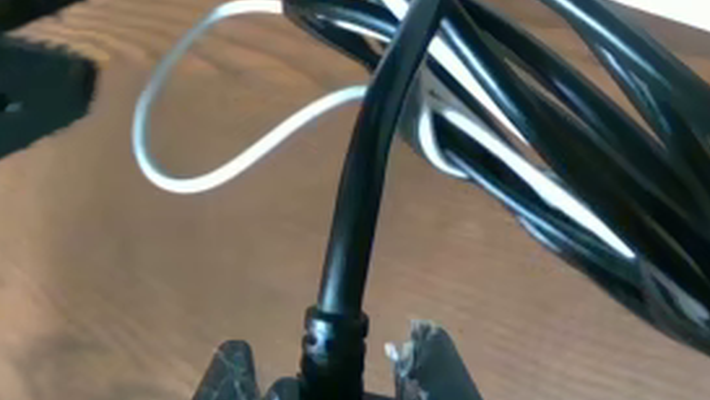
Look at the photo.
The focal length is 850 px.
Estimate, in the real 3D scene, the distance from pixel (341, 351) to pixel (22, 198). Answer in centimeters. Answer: ~60.4 cm
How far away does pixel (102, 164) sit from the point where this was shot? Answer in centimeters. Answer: ~58.1 cm
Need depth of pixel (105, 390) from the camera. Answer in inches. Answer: ~19.9 in
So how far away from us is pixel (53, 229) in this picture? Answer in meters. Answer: ~0.596 m
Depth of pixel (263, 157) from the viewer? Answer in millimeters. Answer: ~474 mm
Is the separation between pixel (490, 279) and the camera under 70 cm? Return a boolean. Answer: true
